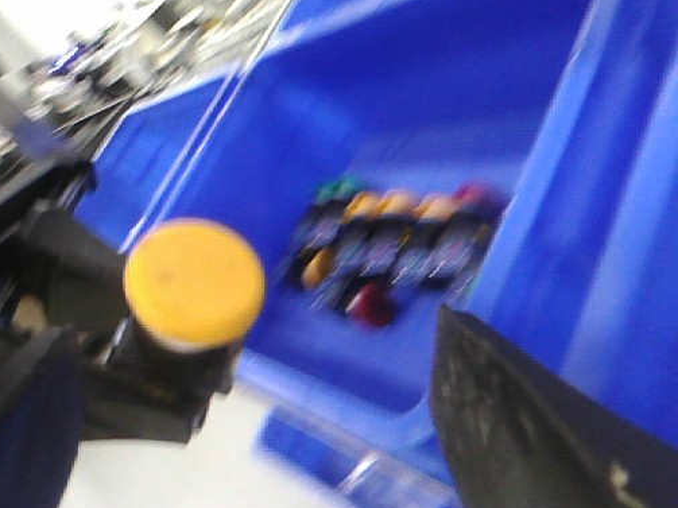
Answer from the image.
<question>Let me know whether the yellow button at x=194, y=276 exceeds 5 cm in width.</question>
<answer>Nope</answer>
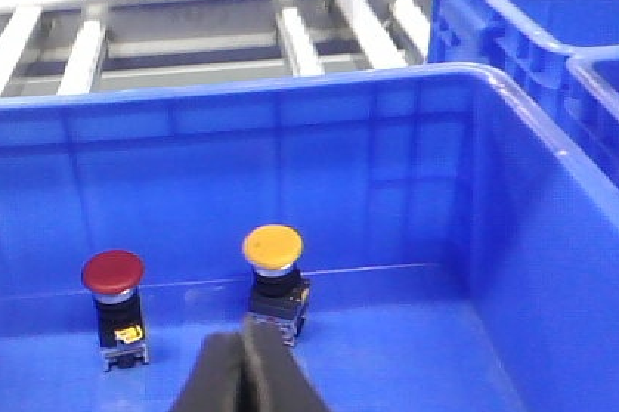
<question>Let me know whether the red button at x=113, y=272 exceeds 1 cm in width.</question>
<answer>Yep</answer>
